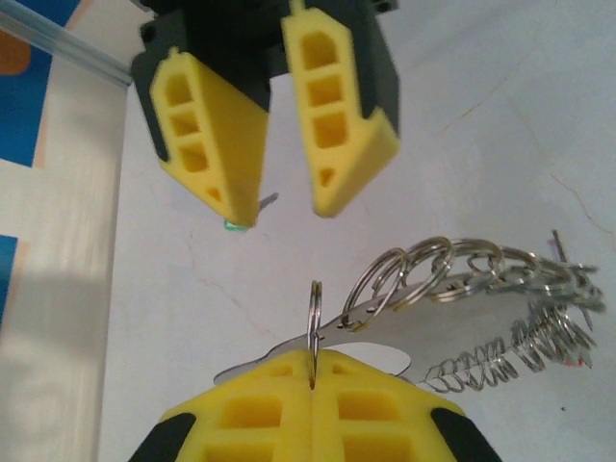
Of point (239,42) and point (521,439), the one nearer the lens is point (239,42).
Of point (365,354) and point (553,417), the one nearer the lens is point (553,417).
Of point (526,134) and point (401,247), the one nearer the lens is point (526,134).
